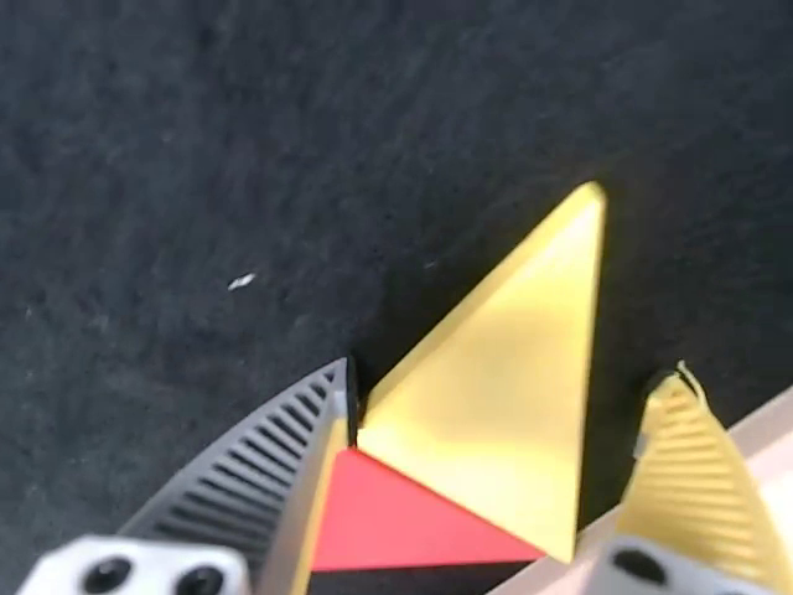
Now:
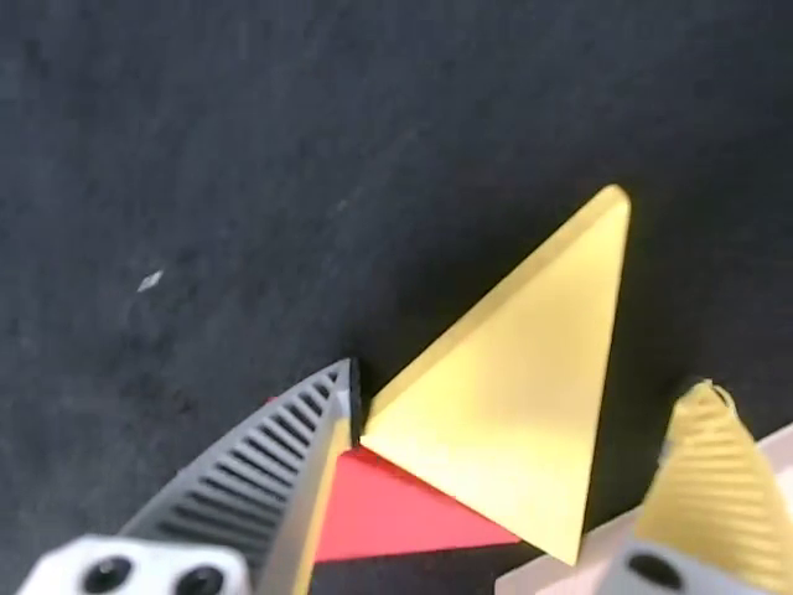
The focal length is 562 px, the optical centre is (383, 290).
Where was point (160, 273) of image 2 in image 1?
[252, 275]
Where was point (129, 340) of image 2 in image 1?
[202, 337]
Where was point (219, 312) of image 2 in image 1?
[300, 323]
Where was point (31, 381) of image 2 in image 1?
[88, 364]
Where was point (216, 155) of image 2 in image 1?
[339, 180]
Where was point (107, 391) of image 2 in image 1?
[165, 382]
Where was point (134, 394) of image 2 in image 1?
[191, 389]
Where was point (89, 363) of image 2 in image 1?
[154, 354]
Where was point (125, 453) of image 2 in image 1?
[166, 443]
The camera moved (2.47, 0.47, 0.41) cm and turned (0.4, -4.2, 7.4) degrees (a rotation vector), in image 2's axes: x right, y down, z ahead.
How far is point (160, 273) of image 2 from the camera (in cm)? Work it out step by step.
Same point in image 1: (252, 275)
Lens distortion: small
Without the rotation = (252, 275) rotated by (-0.4, 4.2, -7.4) degrees = (294, 293)
Disparity in x = 294 - 160 = 134 px
Pixels from centre = 294 - 383 = -89 px
Depth = (focal length × move right - pixels from centre × move ahead) / disparity = (562 × 2.47 - (-89) × 0.41) / 134 = (1388.14 - (-36.49)) / 134 = 1424.63 / 134 = 10.6 cm
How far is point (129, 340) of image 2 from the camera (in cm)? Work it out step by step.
Same point in image 1: (202, 337)
Lens distortion: small
Without the rotation = (202, 337) rotated by (-0.4, 4.2, -7.4) degrees = (254, 360)
Disparity in x = 254 - 129 = 125 px
Pixels from centre = 254 - 383 = -129 px
Depth = (focal length × move right - pixels from centre × move ahead) / disparity = (562 × 2.47 - (-129) × 0.41) / 125 = (1388.14 - (-52.89)) / 125 = 1441.03 / 125 = 11.5 cm
